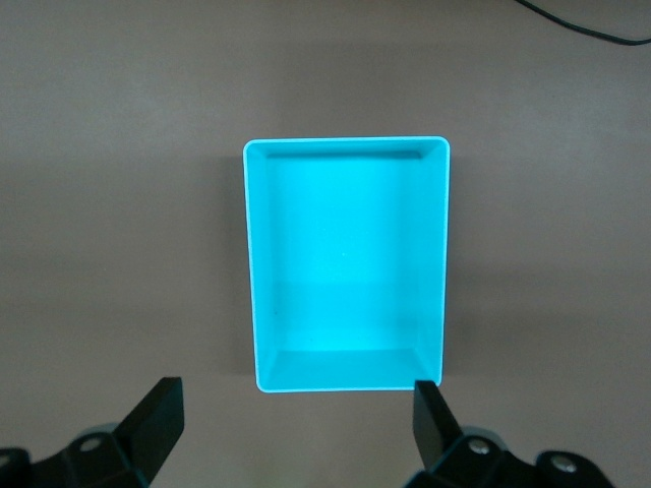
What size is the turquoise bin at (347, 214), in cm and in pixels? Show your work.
True span ≈ 31.6 cm
Edge pixels: (346, 138), (351, 390)
Apparent span = √((351 − 346)² + (390 − 138)²) = 252 px
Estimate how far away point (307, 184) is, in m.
0.556
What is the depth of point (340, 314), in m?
0.586
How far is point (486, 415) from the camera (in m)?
0.616
